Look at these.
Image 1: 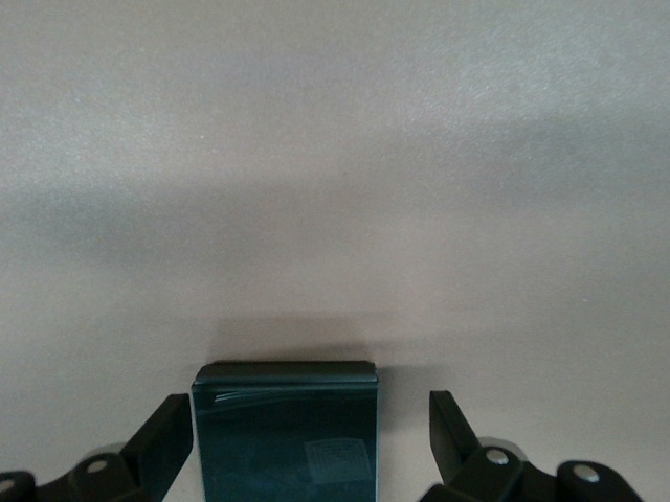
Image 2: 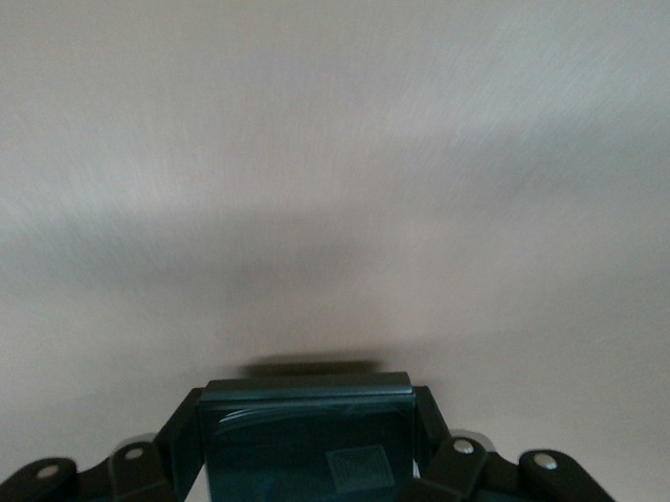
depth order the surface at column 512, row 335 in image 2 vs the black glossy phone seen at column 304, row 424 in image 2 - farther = the surface at column 512, row 335 in image 2
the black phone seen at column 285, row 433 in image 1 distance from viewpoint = 15.2 cm
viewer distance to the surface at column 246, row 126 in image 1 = 14.3 cm
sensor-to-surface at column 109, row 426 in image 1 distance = 17.0 cm
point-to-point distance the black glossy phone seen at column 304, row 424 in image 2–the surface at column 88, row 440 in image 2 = 9.8 cm
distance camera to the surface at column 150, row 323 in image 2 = 15.5 cm
